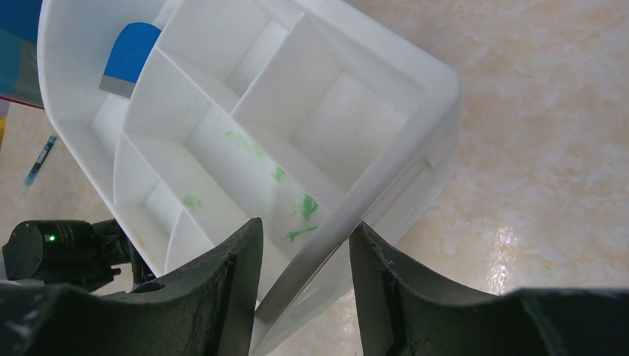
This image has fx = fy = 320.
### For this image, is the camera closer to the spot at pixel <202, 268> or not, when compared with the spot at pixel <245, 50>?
yep

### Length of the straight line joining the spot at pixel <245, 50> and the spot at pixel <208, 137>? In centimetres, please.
6.9cm

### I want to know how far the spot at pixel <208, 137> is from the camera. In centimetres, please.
23.9cm

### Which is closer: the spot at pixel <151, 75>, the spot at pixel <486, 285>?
the spot at pixel <151, 75>

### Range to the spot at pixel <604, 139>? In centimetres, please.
29.2cm

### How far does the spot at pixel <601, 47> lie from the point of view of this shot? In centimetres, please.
29.9cm

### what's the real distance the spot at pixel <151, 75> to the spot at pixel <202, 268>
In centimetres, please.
16.4cm

